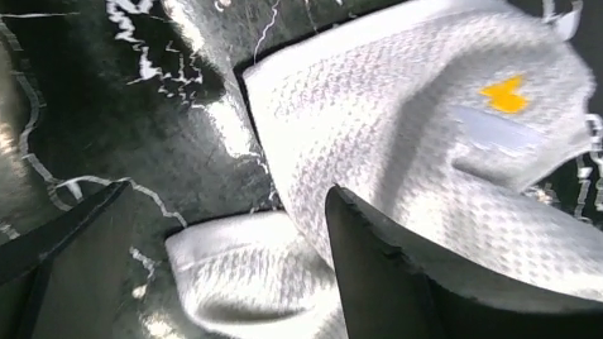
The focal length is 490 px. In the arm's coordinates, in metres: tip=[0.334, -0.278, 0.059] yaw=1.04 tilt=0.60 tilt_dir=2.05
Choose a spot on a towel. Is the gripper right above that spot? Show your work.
Towel: pixel (434, 105)
Spot straight below the gripper: (187, 143)
Error right in the image: about 0.098 m
Error up in the image: about 0.012 m
Image right, in the arm's axes = (cos(yaw), sin(yaw)) = (cos(1.04), sin(1.04)) = (0.506, 0.862)
Image up, in the arm's axes = (-sin(yaw), cos(yaw)) = (-0.862, 0.506)
Move = error right * image right + error up * image up = 0.098 * (0.506, 0.862) + 0.012 * (-0.862, 0.506) = (0.039, 0.091) m
Goal = tip + move = (0.334, -0.278) + (0.039, 0.091) = (0.373, -0.187) m
Length of the move = sqrt(0.039^2 + 0.091^2) = 0.099 m
Lined up (within 0.02 m)? 0.099 >= 0.02, so no
